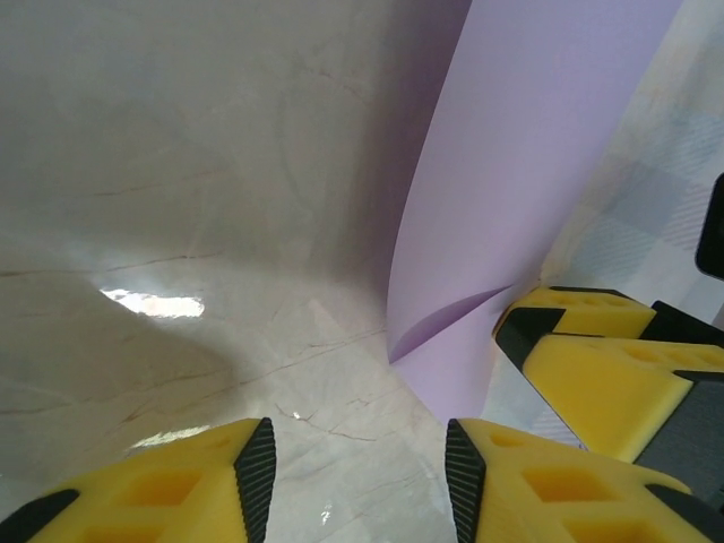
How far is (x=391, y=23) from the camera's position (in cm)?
7.4

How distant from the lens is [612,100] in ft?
0.452

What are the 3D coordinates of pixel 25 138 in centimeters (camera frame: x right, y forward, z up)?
(-3.8, 5.0, 1.5)

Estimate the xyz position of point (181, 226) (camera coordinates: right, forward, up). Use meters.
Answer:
(-0.027, 0.068, 0.007)

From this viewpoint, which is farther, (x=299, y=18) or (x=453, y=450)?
(x=453, y=450)

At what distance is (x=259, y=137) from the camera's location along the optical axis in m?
0.069

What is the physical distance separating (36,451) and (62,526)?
0.84 inches

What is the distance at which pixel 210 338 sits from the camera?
0.083 meters

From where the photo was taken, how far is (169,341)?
77 millimetres

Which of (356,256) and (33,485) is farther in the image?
(356,256)

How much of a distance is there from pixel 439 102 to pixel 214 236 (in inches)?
2.10

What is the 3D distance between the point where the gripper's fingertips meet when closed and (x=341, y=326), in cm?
2.7

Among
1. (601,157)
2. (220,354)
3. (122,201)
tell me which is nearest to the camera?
(122,201)

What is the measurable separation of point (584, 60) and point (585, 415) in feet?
0.325

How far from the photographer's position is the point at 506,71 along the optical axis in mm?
99

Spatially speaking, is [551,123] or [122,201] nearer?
[122,201]

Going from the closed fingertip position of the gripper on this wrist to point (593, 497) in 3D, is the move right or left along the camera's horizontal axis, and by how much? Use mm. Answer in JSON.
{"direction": "right", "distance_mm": 34}

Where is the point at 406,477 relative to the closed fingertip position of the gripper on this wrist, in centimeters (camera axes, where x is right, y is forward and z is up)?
(2.2, 10.5, -5.7)

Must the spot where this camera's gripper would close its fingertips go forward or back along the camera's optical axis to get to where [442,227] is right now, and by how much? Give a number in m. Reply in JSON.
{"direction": "forward", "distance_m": 0.021}

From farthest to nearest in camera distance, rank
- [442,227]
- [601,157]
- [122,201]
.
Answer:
[601,157] → [442,227] → [122,201]

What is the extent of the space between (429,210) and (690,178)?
248 millimetres

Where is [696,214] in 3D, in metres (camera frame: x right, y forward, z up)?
(0.261, 0.336, 0.045)

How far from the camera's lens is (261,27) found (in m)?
0.061

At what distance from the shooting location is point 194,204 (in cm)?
6.8

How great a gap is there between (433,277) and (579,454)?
0.197 ft

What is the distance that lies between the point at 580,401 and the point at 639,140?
11.4 centimetres

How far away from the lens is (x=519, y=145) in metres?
0.117
